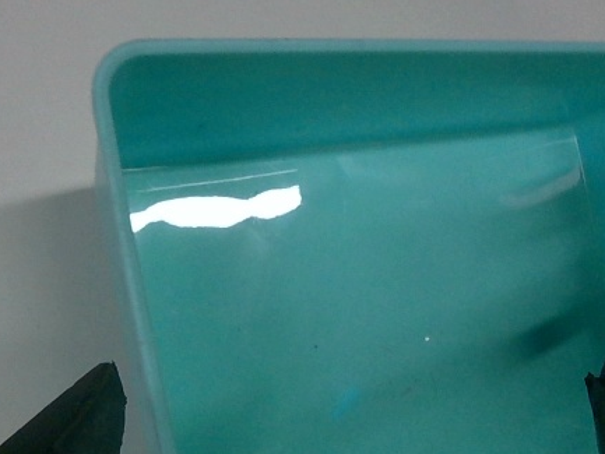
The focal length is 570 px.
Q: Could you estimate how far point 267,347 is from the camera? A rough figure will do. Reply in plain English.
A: 25cm, roughly.
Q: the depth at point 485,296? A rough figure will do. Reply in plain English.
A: 30cm, roughly.
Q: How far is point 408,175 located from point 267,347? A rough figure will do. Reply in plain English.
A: Close to 11cm.
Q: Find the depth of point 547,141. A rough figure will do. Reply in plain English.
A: Point 547,141 sits about 34cm away.
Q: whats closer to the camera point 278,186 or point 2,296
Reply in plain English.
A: Going with point 2,296.
